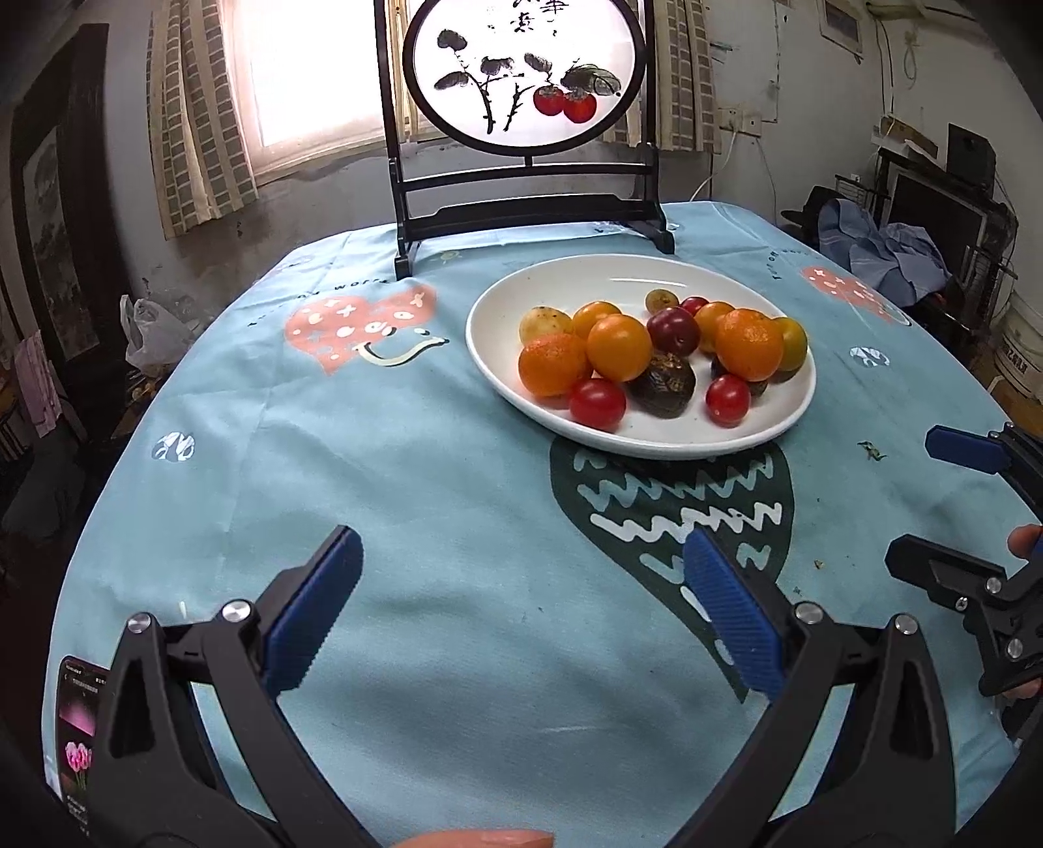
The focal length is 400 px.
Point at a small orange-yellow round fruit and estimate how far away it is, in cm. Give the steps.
Position in the image: (552, 363)
Edges: (518, 372), (586, 358)
Span in pixels = √((586 − 518)² + (372 − 358)²) = 69 px
Real span ≈ 4.0 cm
Distance = focal length × real span / span in pixels = 400 × 4.0 / 69 = 23.2 cm
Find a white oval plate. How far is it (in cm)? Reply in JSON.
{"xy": [566, 284], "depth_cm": 35.5}
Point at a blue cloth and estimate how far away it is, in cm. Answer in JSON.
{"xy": [519, 663], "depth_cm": 14.0}
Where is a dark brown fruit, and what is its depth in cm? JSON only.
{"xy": [664, 387], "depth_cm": 22.4}
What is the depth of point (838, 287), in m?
0.37
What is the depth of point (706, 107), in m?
0.75
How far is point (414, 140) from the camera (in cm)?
87.2
